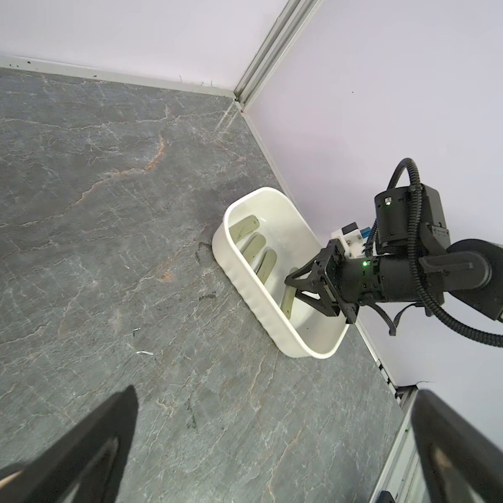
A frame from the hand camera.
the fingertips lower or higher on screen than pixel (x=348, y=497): higher
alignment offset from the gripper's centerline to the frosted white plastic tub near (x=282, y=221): right by 3.0 cm; down by 9.4 cm
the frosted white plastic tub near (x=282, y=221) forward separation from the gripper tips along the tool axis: 39.4 cm
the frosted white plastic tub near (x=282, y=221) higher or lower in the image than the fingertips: higher
